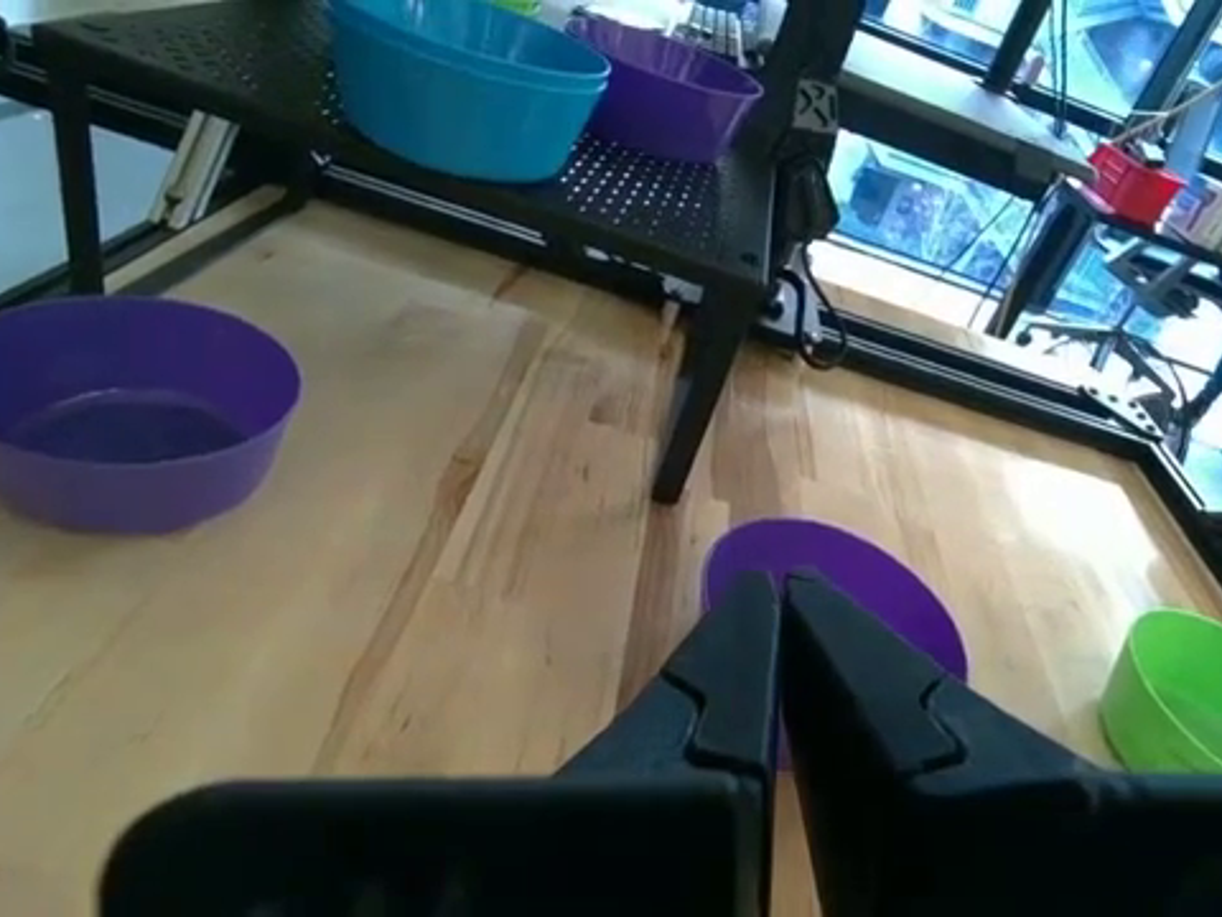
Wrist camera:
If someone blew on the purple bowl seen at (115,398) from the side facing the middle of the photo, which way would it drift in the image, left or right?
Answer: left
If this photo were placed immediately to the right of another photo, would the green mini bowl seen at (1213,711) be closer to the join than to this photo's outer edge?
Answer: no
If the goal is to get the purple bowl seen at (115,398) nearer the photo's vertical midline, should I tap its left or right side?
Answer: left
